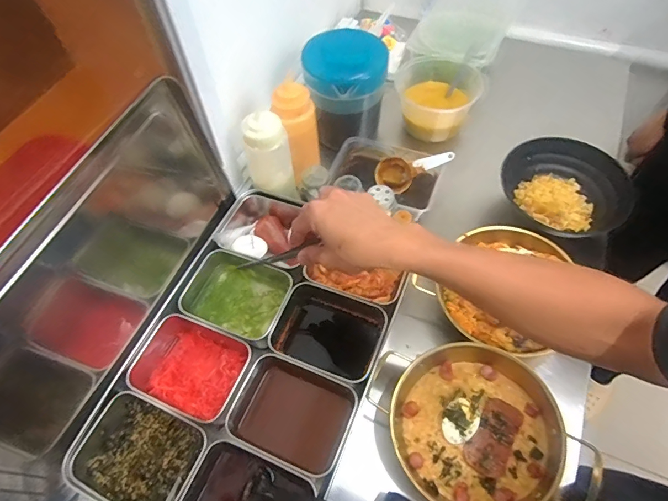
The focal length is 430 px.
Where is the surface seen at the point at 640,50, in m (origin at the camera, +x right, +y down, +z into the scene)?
(1.016, -0.663, 1.435)

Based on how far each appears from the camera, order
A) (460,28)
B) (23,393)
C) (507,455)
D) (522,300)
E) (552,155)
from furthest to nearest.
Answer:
(460,28), (552,155), (23,393), (507,455), (522,300)

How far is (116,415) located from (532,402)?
1.653ft

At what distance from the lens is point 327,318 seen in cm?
71.2

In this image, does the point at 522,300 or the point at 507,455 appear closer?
the point at 522,300

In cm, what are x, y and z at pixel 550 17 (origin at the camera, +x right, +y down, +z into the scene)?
(75.0, -80.5, 149.9)

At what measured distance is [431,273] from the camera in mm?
385

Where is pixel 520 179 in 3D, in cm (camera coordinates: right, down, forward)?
(29.2, -11.2, 67.6)

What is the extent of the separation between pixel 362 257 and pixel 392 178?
34.0cm

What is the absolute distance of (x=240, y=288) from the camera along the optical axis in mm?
617

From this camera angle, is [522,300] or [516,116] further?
[516,116]

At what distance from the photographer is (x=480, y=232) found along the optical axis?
0.619 meters

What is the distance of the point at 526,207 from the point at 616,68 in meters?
0.458

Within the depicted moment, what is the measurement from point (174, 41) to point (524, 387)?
56.2cm

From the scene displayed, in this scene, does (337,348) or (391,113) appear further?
(391,113)

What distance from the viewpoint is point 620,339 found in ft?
1.134

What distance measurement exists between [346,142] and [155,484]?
54.0cm

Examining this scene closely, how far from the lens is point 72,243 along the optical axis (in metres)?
0.596

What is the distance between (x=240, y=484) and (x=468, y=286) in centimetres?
33.1

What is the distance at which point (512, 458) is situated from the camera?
48.4 cm

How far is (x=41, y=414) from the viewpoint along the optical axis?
21.38 inches

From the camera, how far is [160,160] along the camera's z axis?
70.8 cm

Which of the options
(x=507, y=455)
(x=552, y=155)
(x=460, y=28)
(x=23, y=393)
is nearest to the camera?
(x=507, y=455)
